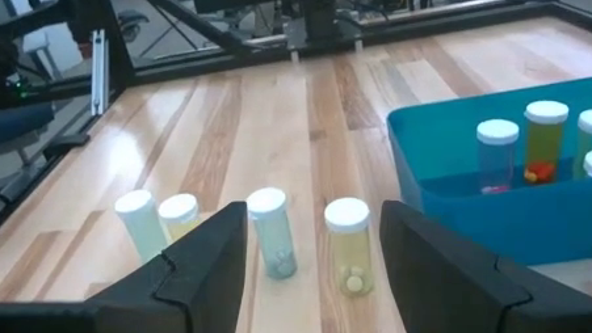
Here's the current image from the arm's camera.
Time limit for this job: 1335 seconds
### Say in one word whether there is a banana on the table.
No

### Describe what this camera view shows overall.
Several clear, tinted containers with white lids stand on a striped wooden surface, seen between two dark gripper fingers. On the right, a teal bin holds more of the lidded containers. A dark frame runs along the back of the surface.

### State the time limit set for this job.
The time limit for this job is 1335 seconds.

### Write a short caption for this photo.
Gripper facing white-lidded containers on a wooden table

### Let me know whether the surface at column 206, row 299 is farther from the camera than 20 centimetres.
no

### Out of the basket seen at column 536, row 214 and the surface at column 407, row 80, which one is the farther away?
the surface at column 407, row 80

